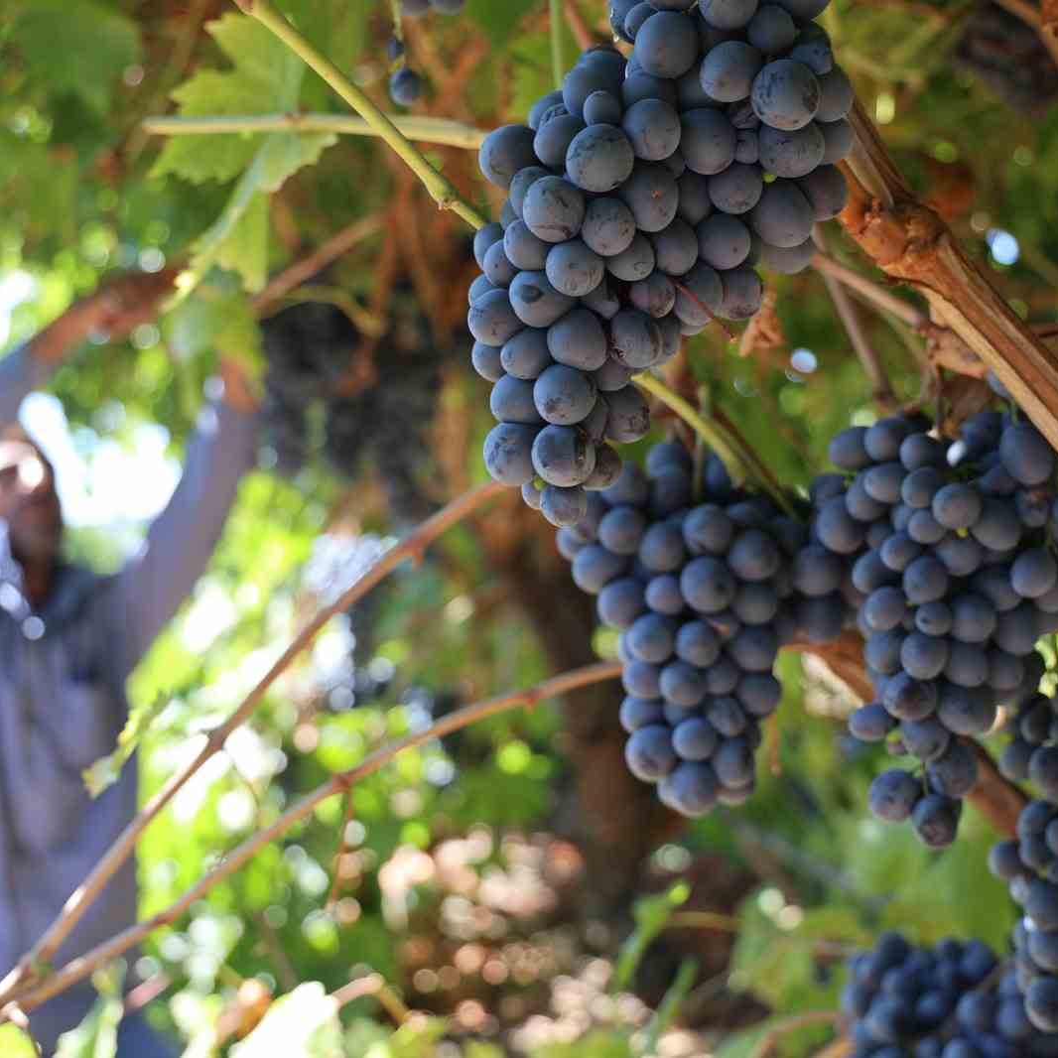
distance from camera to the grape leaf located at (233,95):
898 millimeters.
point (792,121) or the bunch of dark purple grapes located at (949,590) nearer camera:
Point (792,121).
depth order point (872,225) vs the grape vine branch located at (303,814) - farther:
The grape vine branch located at (303,814).
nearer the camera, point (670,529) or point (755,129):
Point (755,129).
